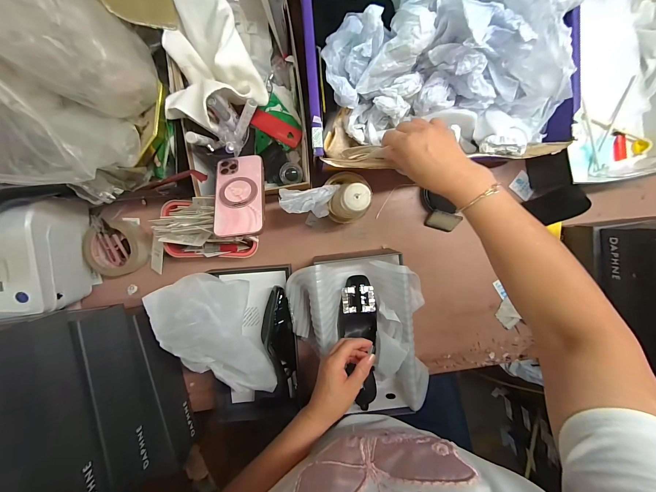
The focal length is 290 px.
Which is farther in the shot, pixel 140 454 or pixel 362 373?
pixel 140 454

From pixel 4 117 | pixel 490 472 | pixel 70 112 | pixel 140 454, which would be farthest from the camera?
pixel 140 454

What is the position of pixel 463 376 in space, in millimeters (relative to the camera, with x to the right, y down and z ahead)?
(630, 607, 1330)

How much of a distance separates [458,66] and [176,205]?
0.48 metres

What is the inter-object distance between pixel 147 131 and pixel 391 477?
55.8cm

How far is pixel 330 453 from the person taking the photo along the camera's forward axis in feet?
1.06

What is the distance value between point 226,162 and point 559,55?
0.47 metres

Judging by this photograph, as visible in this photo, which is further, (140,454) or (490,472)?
(140,454)

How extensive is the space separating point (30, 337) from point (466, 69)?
617 millimetres

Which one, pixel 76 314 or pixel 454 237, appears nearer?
pixel 76 314

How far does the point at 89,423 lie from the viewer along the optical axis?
0.38 metres

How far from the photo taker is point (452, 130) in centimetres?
42.1

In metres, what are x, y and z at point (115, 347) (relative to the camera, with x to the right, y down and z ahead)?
(-0.330, 0.157, 0.443)

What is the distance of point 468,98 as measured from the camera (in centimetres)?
41.8

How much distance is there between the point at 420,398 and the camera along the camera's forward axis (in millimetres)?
535

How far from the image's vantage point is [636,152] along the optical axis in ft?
1.90

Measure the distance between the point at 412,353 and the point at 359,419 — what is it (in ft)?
0.47

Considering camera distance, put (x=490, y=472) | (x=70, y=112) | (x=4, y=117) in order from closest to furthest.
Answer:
(x=490, y=472), (x=4, y=117), (x=70, y=112)

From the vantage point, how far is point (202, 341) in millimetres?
486

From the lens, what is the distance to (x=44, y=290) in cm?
45.4

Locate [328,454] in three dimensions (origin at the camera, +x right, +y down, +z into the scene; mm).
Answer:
(1, 235, 322)

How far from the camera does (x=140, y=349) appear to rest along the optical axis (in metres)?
0.48

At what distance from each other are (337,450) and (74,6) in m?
0.57
